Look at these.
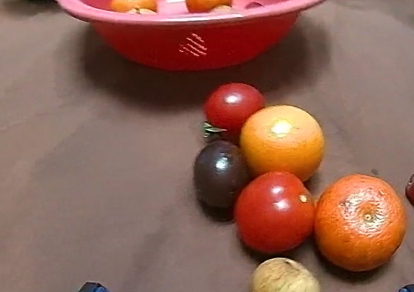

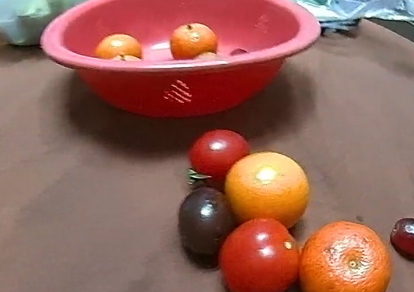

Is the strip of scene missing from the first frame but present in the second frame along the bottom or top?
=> top
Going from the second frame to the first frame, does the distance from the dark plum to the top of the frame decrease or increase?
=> decrease
